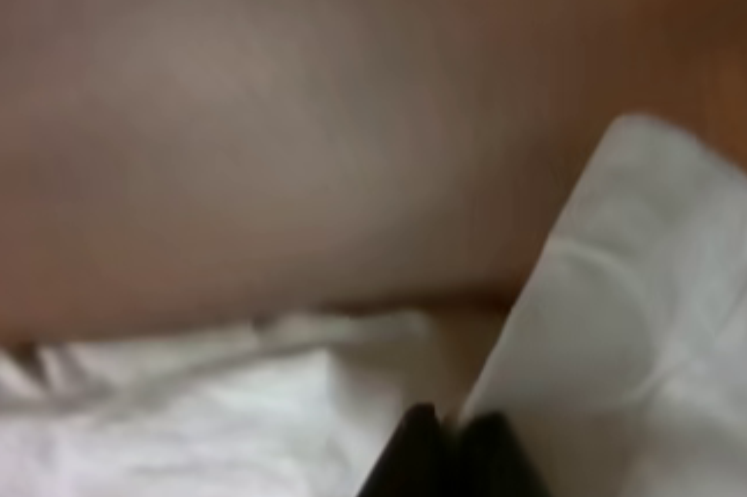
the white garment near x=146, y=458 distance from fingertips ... 20.9 centimetres.
